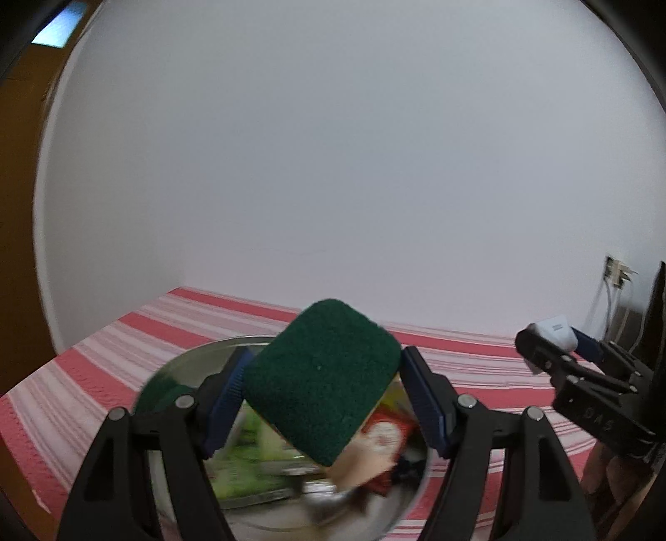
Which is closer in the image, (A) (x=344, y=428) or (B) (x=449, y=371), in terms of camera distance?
(A) (x=344, y=428)

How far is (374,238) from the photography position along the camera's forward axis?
0.534 m

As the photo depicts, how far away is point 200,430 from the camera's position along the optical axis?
63 mm

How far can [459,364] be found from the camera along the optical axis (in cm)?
48.4

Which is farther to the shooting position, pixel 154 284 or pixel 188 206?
pixel 154 284

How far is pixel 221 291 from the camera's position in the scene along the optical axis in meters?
0.633

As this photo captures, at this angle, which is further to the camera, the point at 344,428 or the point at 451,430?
the point at 344,428

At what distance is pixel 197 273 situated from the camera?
0.625 metres

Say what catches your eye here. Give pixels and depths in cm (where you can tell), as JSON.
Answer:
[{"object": "scouring sponge", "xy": [321, 383], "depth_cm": 9.5}, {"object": "wall", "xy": [333, 166], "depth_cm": 49.4}, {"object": "metal bowl", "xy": [187, 366]}]

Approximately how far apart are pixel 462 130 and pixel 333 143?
286 millimetres

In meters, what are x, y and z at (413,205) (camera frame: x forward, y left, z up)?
(0.500, -0.185, 0.167)

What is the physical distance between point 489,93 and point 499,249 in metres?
0.376

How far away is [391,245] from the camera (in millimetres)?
535

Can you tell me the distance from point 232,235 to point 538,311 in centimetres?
84.8

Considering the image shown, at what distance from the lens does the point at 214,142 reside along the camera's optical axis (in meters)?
0.504

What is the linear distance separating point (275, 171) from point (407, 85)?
1.147 feet

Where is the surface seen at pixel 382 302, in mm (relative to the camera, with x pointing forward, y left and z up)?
(581, -132, -39)

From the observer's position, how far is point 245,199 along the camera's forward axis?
54.3 centimetres
